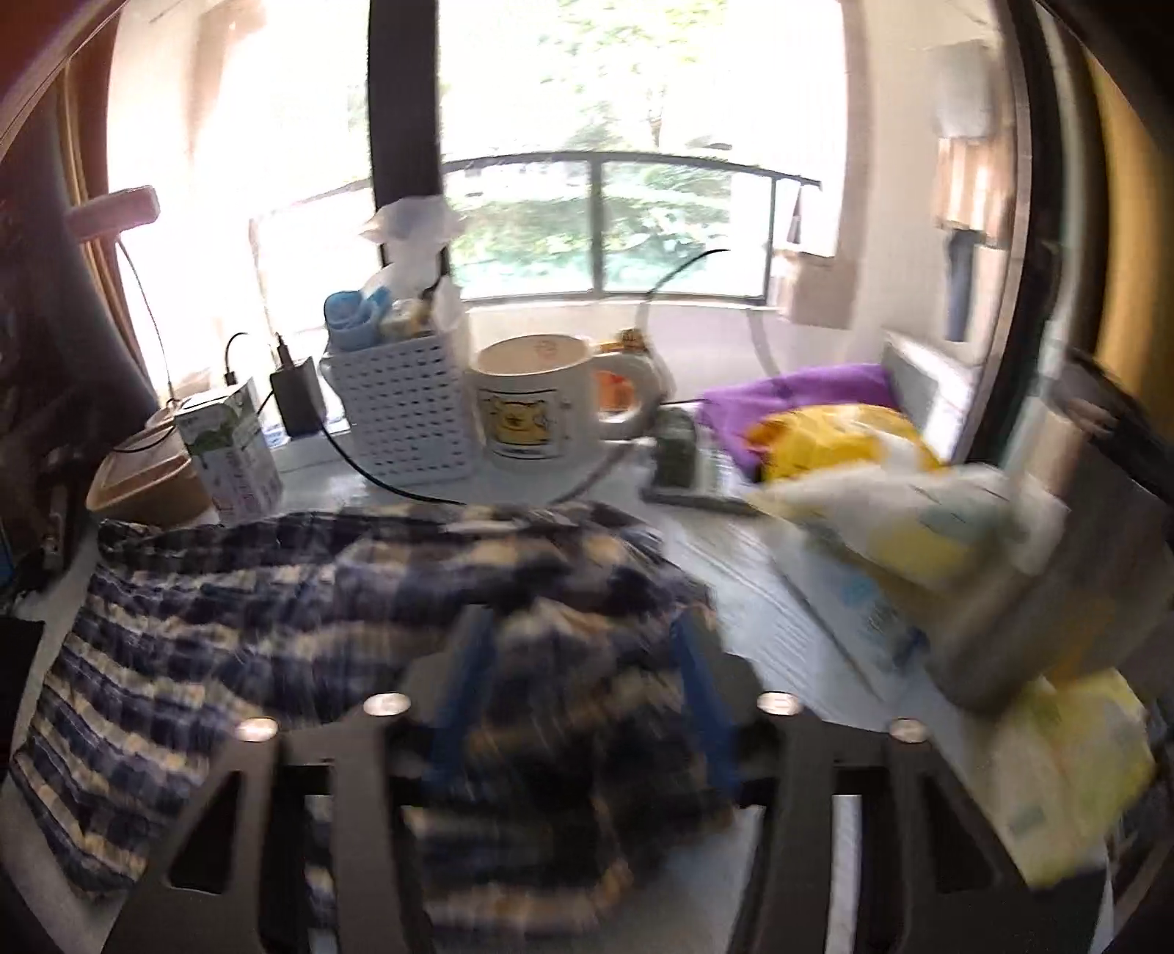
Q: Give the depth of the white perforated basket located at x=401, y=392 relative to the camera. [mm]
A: It's about 290 mm away.
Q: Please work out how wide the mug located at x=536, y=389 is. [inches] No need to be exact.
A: I'd estimate 5 in.
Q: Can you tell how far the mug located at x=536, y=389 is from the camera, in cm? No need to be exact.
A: 30 cm.
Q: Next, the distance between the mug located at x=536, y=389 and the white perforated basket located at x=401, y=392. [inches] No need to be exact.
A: They're about 4 in apart.
